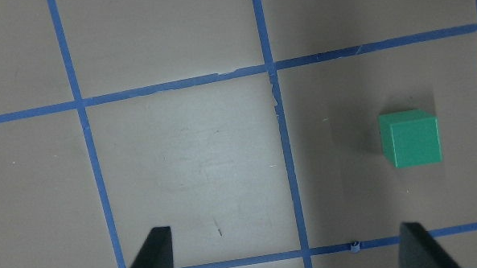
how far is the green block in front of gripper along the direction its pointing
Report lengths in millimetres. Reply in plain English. Around 232 mm forward.
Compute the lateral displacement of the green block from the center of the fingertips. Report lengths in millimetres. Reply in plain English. Close to 149 mm right.
